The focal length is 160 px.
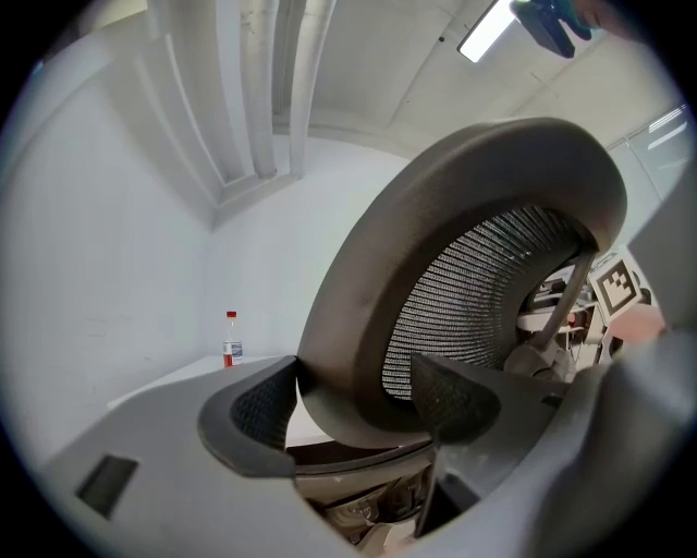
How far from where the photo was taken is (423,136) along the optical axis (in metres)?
1.84

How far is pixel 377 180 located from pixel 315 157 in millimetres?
529

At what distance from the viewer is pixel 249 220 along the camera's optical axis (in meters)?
0.88

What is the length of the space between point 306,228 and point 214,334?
0.80 m

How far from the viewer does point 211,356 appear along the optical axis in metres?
0.62

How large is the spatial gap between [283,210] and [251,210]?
0.689 ft

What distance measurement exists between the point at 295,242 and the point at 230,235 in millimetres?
403

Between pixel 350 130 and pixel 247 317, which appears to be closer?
pixel 247 317

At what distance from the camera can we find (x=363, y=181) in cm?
117.0

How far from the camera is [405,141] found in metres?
1.73

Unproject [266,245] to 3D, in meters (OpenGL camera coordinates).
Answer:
(-0.495, 0.183, -0.880)

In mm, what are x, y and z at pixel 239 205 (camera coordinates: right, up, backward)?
(-721, 461, -881)

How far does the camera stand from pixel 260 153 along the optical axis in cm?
75.9

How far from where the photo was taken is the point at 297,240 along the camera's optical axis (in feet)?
3.08

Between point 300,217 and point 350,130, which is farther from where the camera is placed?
point 350,130

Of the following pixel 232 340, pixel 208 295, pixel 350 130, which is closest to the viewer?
pixel 232 340

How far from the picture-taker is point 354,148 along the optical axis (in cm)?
124.5
